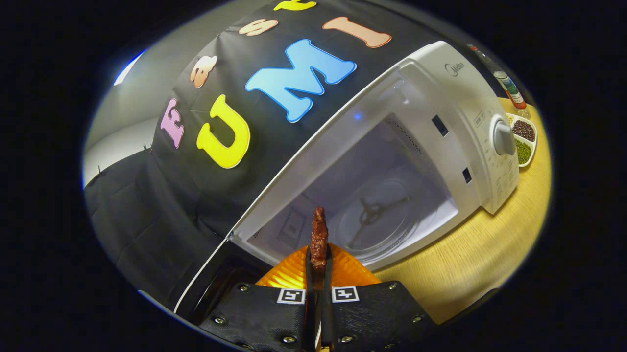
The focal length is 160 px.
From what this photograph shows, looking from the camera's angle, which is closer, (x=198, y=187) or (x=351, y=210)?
(x=351, y=210)

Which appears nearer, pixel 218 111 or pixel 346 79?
pixel 346 79

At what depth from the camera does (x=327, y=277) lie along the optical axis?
0.265 ft

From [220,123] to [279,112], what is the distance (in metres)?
0.299

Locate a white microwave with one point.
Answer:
[455,112]

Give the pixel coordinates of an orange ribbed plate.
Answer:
(294, 274)

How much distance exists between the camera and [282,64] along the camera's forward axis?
1.411 ft

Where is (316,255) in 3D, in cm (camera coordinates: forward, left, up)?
(10.5, 0.2, -6.1)

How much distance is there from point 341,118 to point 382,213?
22.8 cm

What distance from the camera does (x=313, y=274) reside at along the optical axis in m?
0.093

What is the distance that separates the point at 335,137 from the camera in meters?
0.122

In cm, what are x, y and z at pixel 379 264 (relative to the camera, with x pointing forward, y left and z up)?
(20.7, -9.5, -14.7)

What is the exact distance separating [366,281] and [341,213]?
314mm

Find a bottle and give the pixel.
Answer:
(509, 88)

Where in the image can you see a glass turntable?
(387, 215)

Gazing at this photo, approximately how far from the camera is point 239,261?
0.180m

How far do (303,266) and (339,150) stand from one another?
106 mm

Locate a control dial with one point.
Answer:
(503, 138)

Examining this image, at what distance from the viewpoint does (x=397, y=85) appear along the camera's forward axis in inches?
3.64

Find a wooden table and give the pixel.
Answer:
(470,259)

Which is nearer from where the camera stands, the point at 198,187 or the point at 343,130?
the point at 343,130

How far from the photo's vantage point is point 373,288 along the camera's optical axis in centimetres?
6.2

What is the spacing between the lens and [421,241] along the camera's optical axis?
175 millimetres
